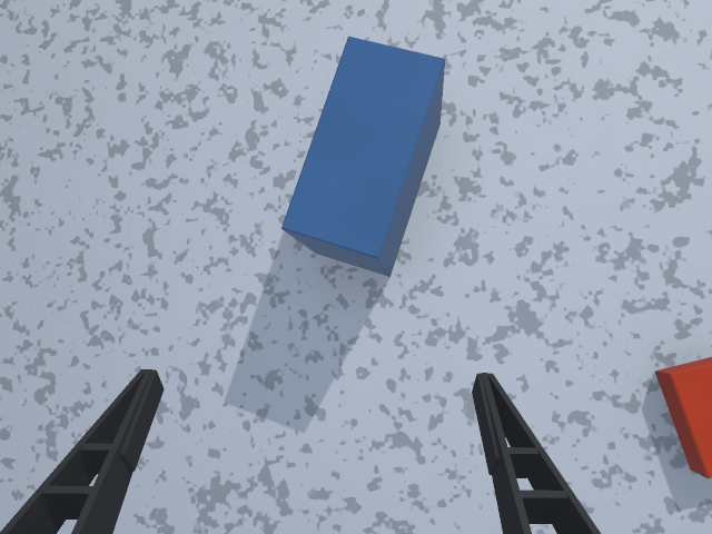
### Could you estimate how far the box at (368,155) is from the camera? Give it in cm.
22.2 cm

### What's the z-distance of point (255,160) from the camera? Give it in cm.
30.9 cm

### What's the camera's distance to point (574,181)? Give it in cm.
28.0 cm

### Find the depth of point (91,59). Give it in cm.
33.6 cm

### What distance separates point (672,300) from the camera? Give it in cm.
26.5 cm

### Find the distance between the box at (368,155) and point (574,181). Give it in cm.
13.3 cm

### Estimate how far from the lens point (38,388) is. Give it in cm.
31.0 cm

